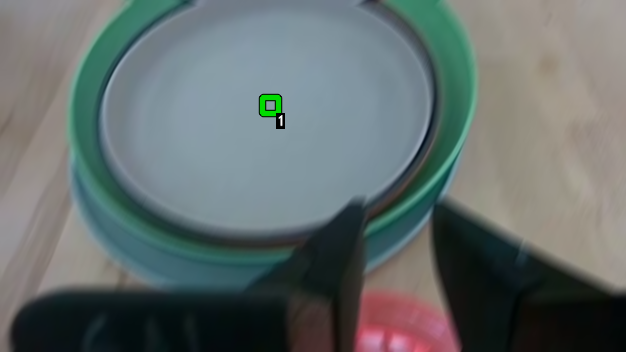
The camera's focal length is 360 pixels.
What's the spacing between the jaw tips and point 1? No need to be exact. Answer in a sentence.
Measured from the fingertips, point 1 is 15 cm away.

